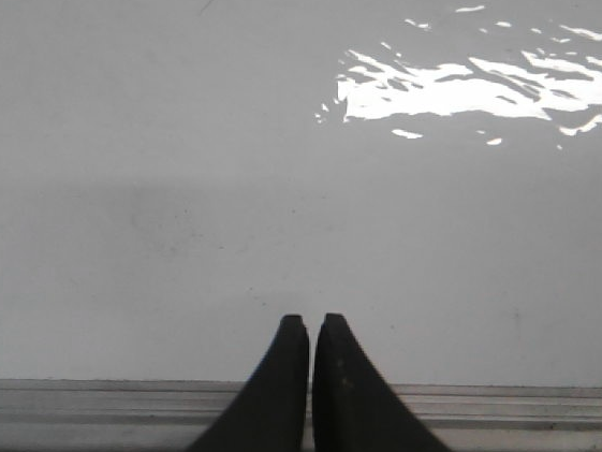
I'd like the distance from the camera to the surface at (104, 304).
17.5cm
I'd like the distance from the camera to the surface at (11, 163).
18.4cm
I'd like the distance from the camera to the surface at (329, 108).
18.0cm
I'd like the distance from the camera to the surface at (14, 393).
17.2cm
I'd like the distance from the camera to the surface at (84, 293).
17.6cm
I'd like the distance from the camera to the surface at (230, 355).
17.0cm
